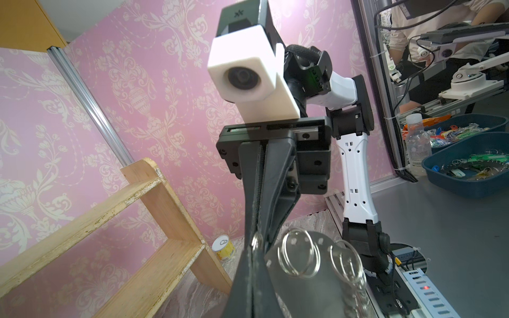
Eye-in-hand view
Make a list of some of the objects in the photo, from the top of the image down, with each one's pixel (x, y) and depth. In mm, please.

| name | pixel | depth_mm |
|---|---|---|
| clear plastic bottle | [417, 141] | 612 |
| yellow tin can | [224, 249] | 700 |
| wooden shelf | [141, 296] | 427 |

